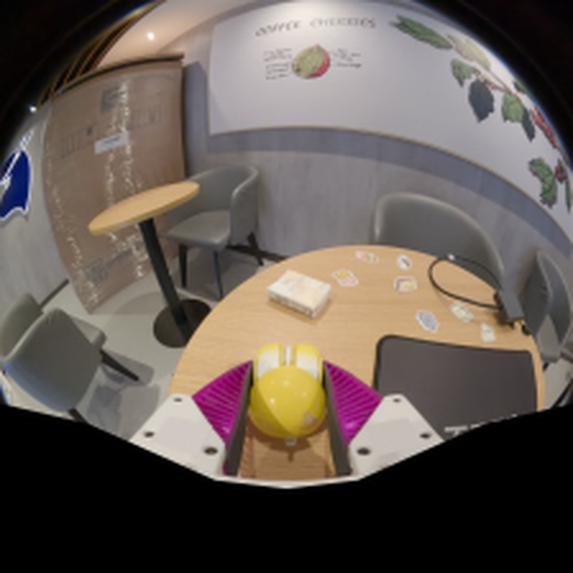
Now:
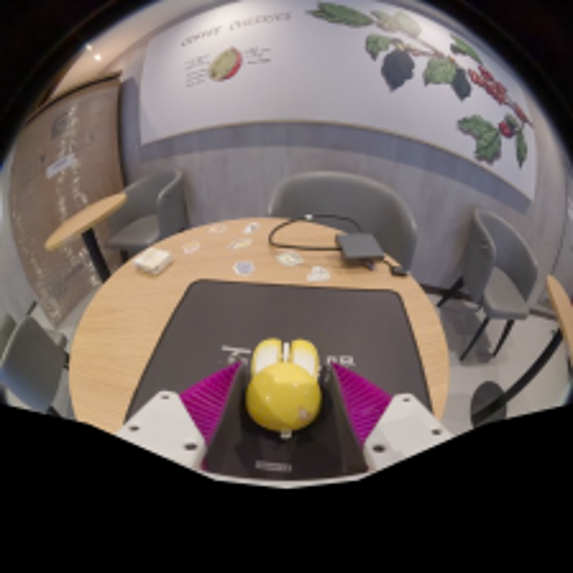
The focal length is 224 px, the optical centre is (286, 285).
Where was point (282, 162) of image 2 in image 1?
[371, 176]
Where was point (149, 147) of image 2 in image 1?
[219, 137]
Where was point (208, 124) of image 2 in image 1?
[291, 122]
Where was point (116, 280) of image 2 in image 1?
[235, 311]
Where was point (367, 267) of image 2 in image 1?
[511, 325]
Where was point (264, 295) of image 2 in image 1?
[462, 361]
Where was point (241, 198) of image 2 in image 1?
[321, 208]
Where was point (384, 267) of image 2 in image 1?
[518, 325]
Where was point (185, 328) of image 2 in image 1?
hidden
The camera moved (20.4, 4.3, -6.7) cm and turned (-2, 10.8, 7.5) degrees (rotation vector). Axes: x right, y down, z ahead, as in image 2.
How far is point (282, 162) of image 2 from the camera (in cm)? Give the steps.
In image 1: (371, 176)
Lens distortion: too large to triangulate
Depth ≈ 118.8 cm
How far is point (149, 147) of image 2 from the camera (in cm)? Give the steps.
In image 1: (219, 137)
Lens distortion: too large to triangulate
Depth ≈ 124.0 cm
